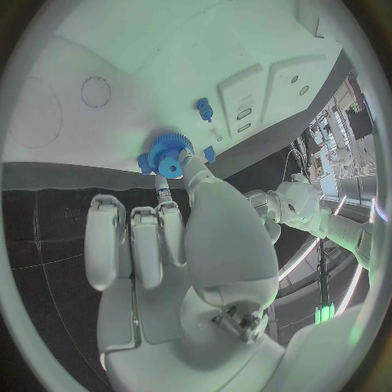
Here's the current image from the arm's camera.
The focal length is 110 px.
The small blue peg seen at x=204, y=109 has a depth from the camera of 10.1 centimetres.
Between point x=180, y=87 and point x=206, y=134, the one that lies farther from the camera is point x=206, y=134.
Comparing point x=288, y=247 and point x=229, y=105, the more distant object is point x=288, y=247.
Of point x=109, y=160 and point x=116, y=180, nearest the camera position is point x=109, y=160.
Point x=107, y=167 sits 13.2 centimetres from the camera.
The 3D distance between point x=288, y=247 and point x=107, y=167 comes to 159.3 centimetres.
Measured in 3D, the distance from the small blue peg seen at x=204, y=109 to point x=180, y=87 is 3.3 centimetres.
